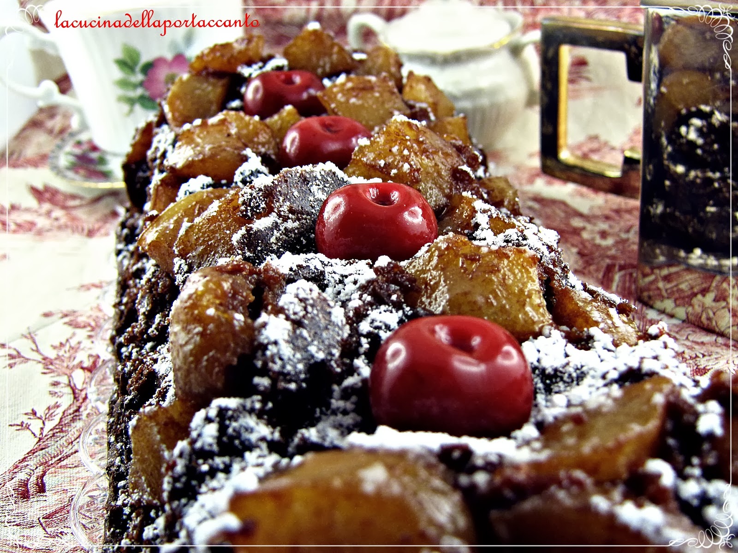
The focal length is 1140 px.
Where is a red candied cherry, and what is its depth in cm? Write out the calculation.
Pixel: (452, 378)
Edges: (372, 372), (531, 383)
Apparent size = √((531 - 372)² + (383 - 372)²) = 159 px
Real size ≈ 2.2 cm
Depth = focal length · real size / apparent size = 1140 · 2.2 / 159 = 15.8 cm
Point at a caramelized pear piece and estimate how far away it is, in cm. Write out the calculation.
Pixel: (602, 437)
Edges: (502, 479), (673, 391)
Apparent size = √((673 - 502)² + (479 - 391)²) = 192 px
Real size ≈ 2.5 cm
Depth = focal length · real size / apparent size = 1140 · 2.5 / 192 = 14.8 cm
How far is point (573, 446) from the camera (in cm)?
14.9
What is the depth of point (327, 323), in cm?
17.5
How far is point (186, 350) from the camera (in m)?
0.170
